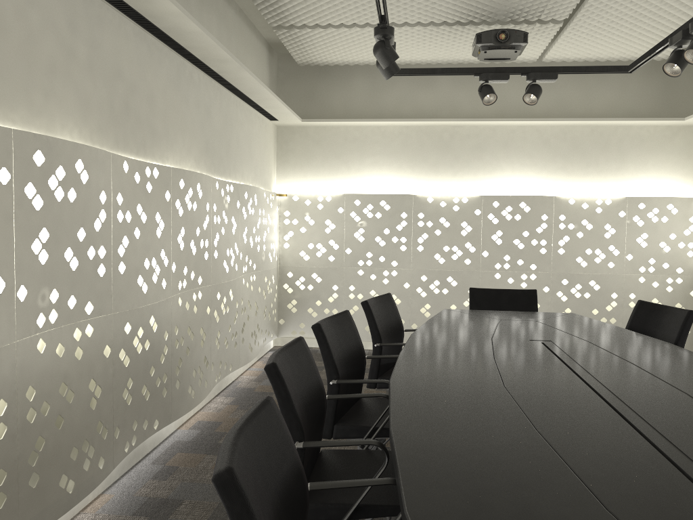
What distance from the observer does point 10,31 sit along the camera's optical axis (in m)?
1.89

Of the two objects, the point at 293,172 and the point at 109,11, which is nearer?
the point at 109,11

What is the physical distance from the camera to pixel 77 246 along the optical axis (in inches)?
86.1

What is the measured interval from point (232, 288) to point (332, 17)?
6.25ft

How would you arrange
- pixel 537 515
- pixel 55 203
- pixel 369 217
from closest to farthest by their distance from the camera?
pixel 537 515, pixel 55 203, pixel 369 217

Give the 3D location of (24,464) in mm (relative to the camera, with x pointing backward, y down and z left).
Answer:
(-1910, 649, 1024)

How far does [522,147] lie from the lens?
524cm

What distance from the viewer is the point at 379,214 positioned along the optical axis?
5.41m

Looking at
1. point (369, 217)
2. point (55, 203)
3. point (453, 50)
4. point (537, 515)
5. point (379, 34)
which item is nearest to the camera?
point (537, 515)

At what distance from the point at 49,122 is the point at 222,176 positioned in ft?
6.22

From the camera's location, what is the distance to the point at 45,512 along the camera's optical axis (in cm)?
201

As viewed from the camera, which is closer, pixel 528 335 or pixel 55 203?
pixel 55 203

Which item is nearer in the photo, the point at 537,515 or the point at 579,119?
the point at 537,515

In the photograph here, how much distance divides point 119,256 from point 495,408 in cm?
166

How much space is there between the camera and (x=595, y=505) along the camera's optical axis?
1041 millimetres

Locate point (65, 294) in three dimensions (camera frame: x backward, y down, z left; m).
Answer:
(-2.14, 0.12, 1.00)

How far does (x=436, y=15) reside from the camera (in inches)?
153

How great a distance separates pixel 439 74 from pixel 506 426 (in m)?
2.74

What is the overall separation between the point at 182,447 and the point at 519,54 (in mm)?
3205

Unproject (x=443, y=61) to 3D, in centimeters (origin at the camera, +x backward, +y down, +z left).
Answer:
(-498, -164, -81)

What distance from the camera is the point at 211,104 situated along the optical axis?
374 cm

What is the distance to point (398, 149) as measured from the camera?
536cm

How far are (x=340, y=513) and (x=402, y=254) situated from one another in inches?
148
